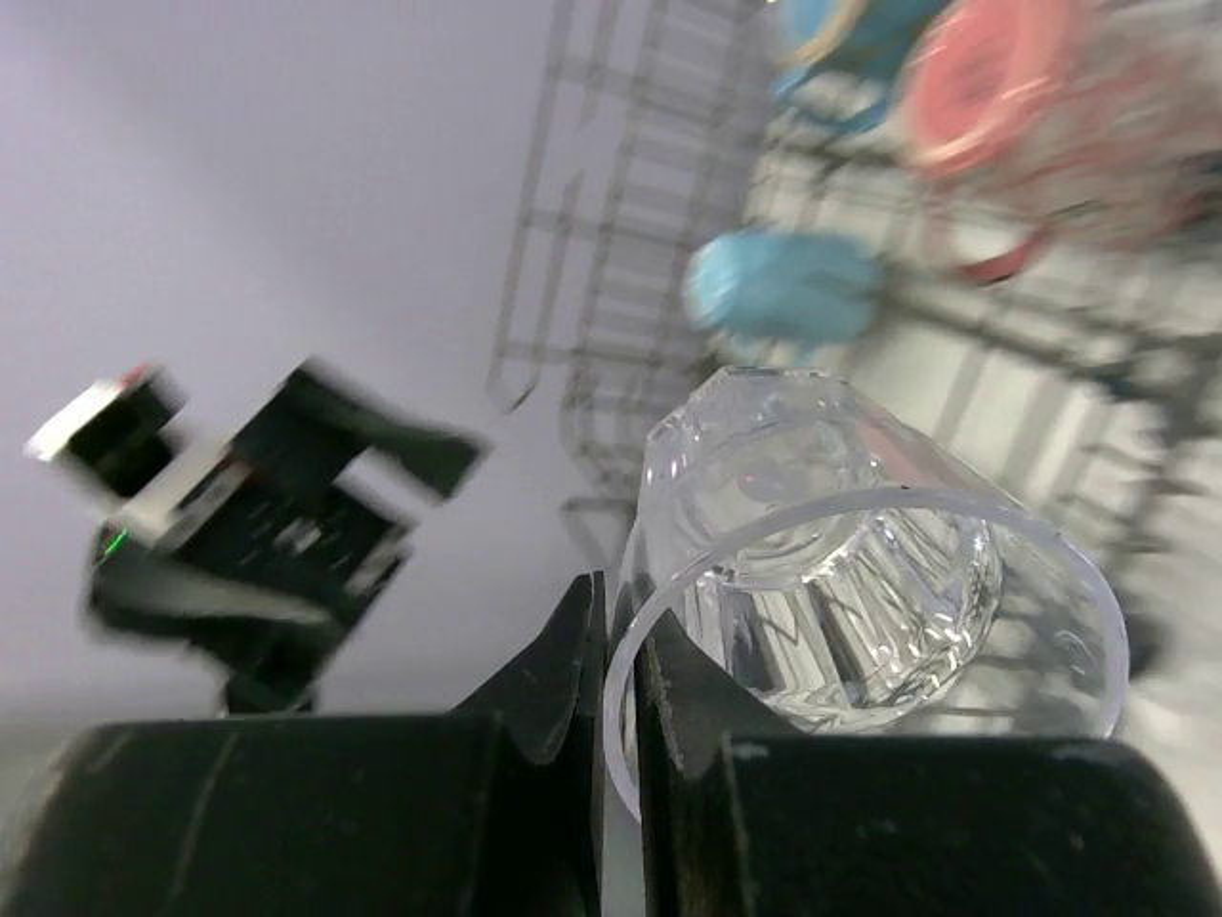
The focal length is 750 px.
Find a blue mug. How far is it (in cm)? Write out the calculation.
Location: (804, 291)
Edge pixels: (687, 268), (875, 305)
Apparent size = √((875 − 687)² + (305 − 268)²) = 192 px
Actual size ≈ 13.2 cm
Distance from the camera = focal length × actual size / apparent size = 750 × 13.2 / 192 = 51.6 cm
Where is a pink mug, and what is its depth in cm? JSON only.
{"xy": [1054, 113], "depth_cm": 27.7}
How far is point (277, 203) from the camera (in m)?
0.64
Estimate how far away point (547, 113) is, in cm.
68.6
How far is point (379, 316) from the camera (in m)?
0.71
